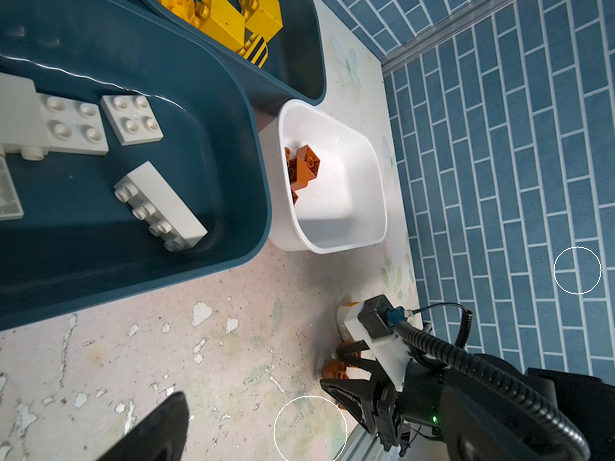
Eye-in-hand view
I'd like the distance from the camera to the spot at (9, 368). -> 15.0 cm.
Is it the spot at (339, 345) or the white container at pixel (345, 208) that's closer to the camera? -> The spot at (339, 345).
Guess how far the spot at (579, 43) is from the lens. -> 54.4 cm.
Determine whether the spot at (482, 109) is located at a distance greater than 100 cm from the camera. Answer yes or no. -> No.
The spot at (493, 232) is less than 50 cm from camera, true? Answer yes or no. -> No.
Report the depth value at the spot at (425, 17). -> 66.6 cm.
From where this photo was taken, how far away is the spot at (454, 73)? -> 68.7 cm.
